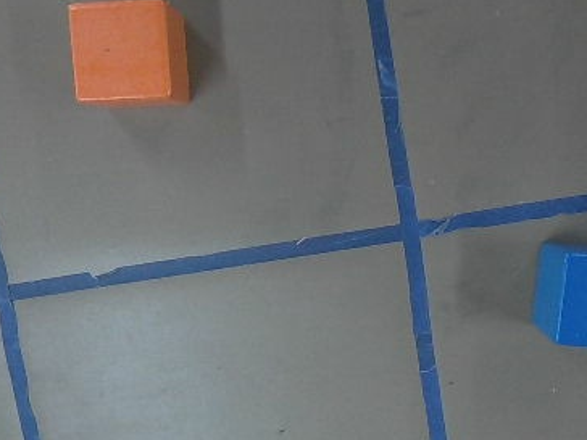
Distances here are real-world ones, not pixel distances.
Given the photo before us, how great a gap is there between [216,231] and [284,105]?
83 millimetres

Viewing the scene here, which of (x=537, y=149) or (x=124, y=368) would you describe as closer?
(x=537, y=149)

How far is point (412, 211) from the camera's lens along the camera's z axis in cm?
43.3

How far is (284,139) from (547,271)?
0.17m

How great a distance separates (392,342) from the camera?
0.44m

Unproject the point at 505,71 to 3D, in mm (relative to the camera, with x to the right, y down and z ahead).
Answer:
(120, -84, 423)

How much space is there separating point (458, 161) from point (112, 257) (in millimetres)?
211

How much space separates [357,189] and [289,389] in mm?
127

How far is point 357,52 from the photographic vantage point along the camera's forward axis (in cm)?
42.8

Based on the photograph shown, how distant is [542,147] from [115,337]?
275 mm

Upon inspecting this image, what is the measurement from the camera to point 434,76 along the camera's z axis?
0.43m

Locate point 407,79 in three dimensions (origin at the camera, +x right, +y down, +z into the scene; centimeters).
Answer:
(6.5, -7.9, 42.7)

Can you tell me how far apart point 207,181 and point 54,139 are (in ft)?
0.30

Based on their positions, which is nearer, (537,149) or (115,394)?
(537,149)

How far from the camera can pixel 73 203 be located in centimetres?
44.6

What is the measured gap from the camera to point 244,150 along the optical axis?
437mm

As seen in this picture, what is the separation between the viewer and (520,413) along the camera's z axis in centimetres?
43.8

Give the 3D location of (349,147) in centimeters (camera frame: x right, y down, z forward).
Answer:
(3.2, -4.2, 43.2)

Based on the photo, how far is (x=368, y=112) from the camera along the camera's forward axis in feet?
1.41

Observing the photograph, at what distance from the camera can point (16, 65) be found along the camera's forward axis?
0.44 metres
